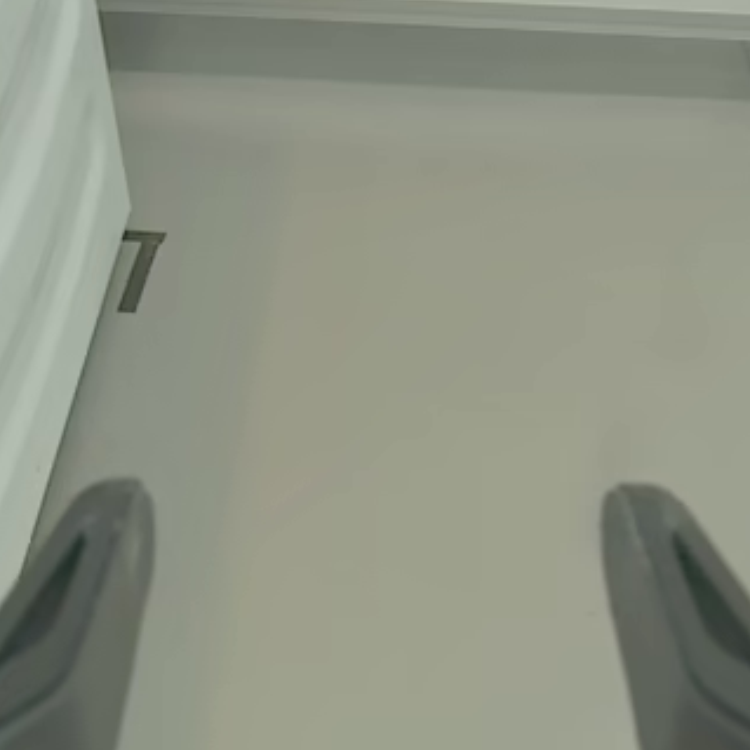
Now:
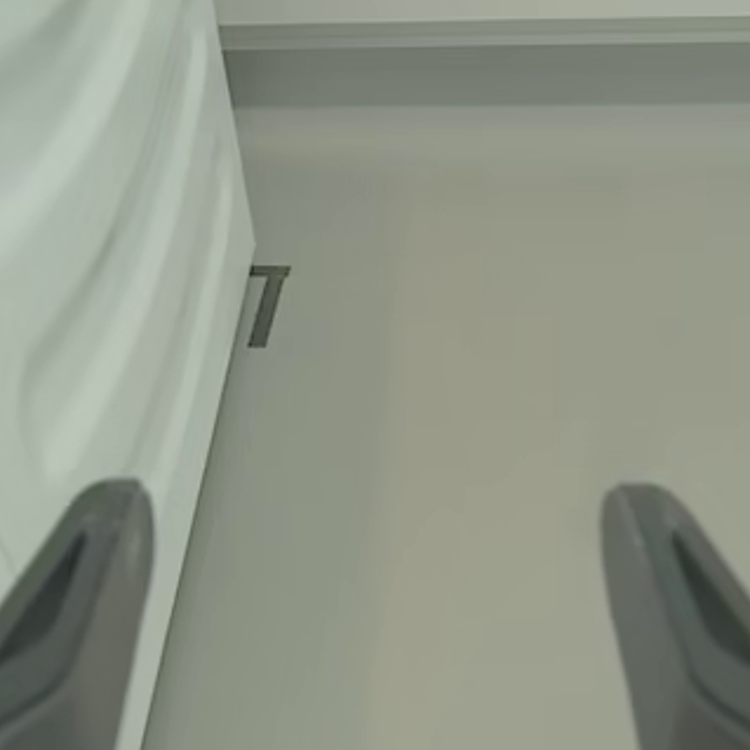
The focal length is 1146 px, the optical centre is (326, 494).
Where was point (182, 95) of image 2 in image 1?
[49, 52]
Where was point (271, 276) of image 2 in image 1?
[145, 241]
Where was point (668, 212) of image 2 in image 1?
[542, 198]
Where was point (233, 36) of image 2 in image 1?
out of view
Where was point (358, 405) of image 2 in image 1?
[226, 375]
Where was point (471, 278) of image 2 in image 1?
[346, 253]
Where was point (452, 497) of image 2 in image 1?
[313, 469]
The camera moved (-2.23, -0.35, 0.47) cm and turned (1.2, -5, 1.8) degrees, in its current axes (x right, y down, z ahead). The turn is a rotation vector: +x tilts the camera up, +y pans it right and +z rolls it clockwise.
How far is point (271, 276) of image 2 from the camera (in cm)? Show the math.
In image 1: (145, 241)
Lens distortion: small
Corrected for the turn = (145, 241) rotated by (-1.2, 5, -1.8) degrees = (240, 273)
Disparity in x = 240 - 271 = -31 px
Pixels from centre = 240 - 326 = -86 px
Depth = (focal length × move right - pixels from centre × move ahead) / disparity = (1146 × (-2.23) - (-86) × 0.47) / (-31) = (-2555.58 - (-40.42)) / (-31) = -2515.16 / (-31) = 81.1 cm
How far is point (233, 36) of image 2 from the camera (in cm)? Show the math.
In image 1: out of view, so can't triangulate
Depth by eye ≈ 89.3 cm
